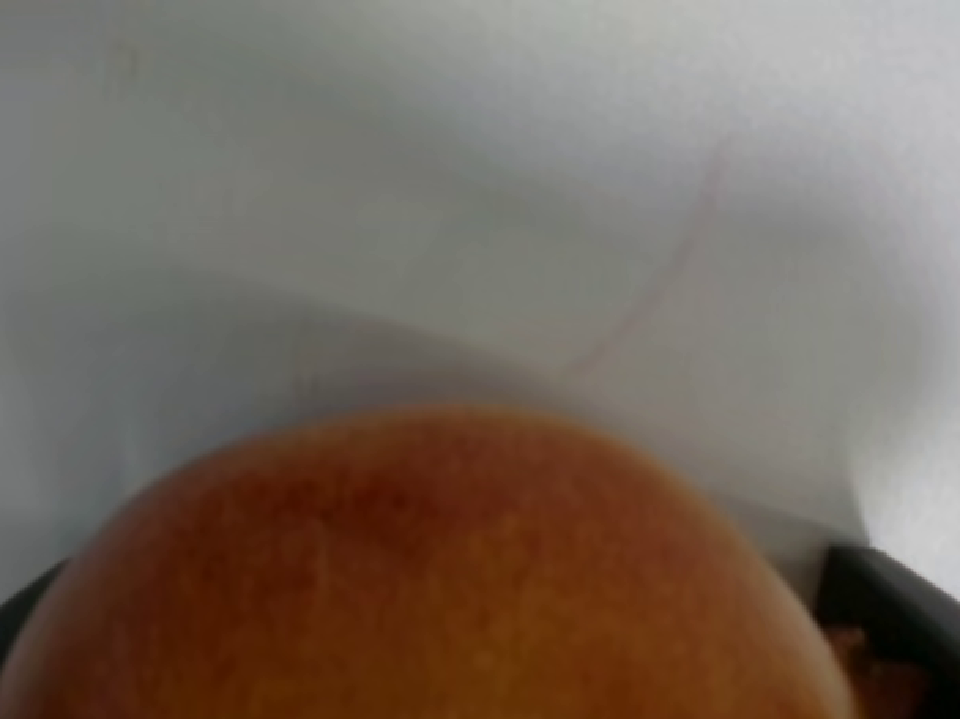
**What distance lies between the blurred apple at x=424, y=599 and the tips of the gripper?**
It measures 4.3 cm.

